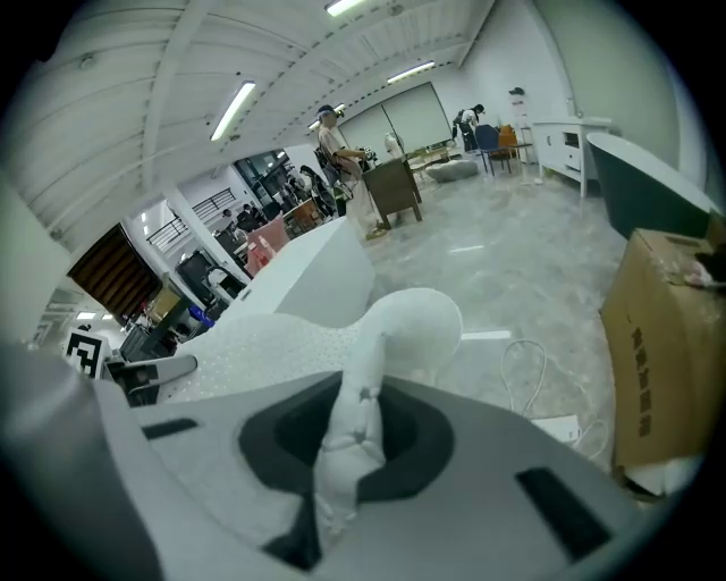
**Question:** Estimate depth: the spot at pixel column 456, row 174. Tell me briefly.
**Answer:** Roughly 2.35m from the viewpoint.

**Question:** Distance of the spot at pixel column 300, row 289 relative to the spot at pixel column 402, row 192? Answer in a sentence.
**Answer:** They're about 1.65m apart.

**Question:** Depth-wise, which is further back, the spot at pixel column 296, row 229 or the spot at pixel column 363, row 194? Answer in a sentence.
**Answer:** I'd go with the spot at pixel column 296, row 229.

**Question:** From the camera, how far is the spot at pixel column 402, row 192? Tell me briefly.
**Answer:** Roughly 1.72m from the viewpoint.

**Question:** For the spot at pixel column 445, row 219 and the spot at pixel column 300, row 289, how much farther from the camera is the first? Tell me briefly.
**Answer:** Approximately 0.90m.

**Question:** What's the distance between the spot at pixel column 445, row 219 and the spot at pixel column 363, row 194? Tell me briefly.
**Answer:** Best guess: 0.95m.

